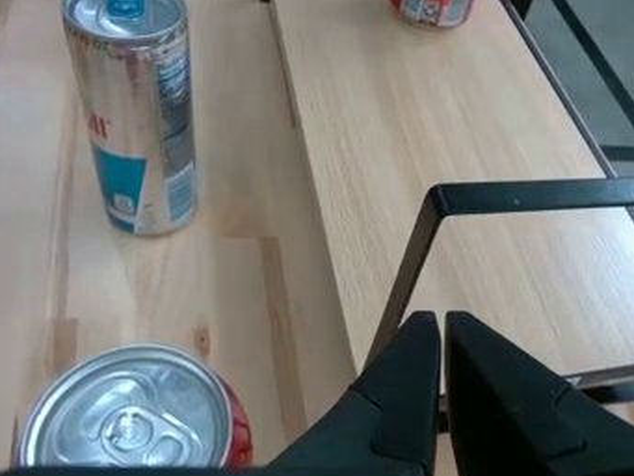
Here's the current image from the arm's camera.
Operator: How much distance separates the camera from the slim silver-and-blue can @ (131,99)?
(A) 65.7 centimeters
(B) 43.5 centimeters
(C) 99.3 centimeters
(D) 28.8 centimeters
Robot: D
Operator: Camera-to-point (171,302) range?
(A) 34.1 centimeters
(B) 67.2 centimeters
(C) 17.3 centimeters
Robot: A
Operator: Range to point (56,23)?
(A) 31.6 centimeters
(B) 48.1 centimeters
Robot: B
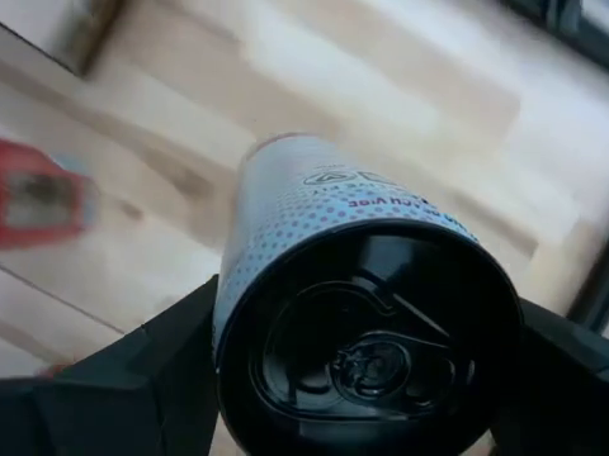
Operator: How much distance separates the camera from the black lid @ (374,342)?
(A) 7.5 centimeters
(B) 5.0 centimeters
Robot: A
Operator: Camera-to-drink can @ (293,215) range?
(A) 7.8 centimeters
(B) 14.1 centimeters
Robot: A
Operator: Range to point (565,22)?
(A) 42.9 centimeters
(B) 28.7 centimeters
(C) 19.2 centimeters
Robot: B
